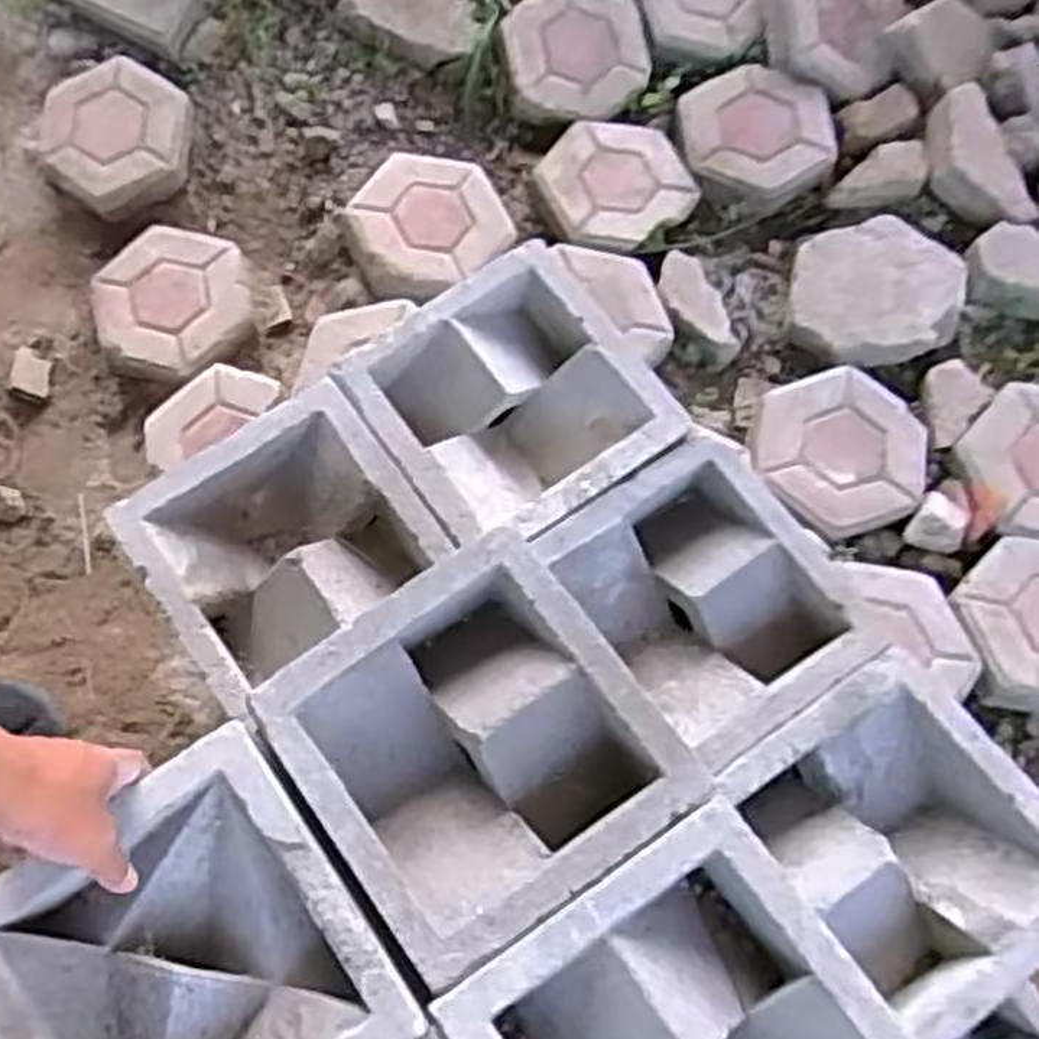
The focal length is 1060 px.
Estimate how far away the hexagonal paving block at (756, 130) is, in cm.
147.5
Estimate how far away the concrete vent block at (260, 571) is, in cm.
79.4
